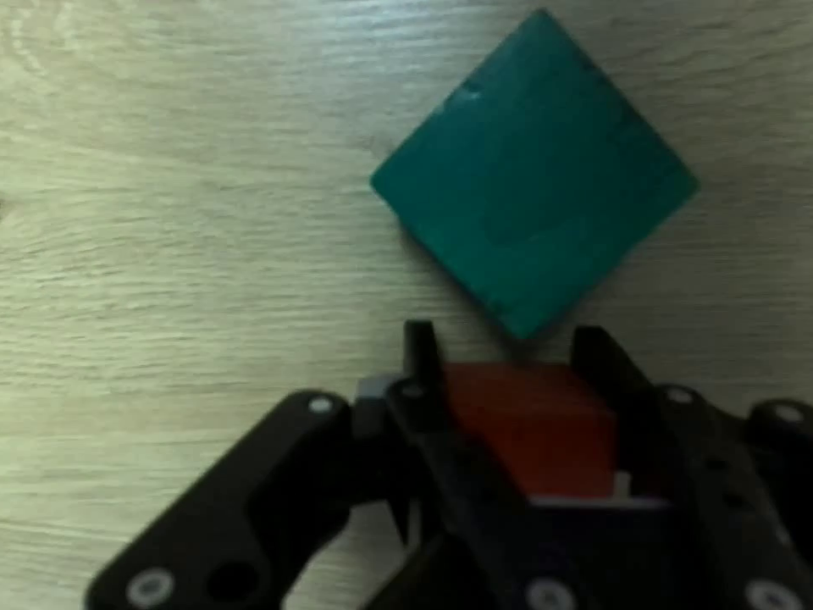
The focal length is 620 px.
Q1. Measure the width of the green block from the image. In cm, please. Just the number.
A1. 4.7

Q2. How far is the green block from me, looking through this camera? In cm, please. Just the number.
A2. 12.4

